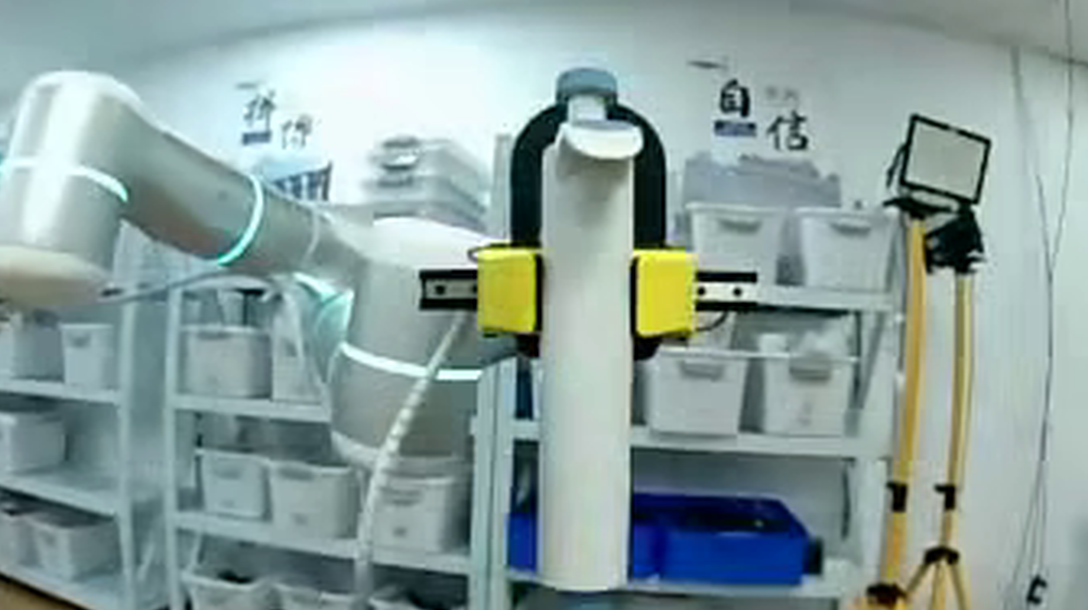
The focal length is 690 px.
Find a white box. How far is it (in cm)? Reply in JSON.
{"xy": [693, 390], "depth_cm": 179.8}
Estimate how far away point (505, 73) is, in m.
2.498
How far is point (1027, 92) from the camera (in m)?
2.158
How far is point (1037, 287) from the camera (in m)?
2.161
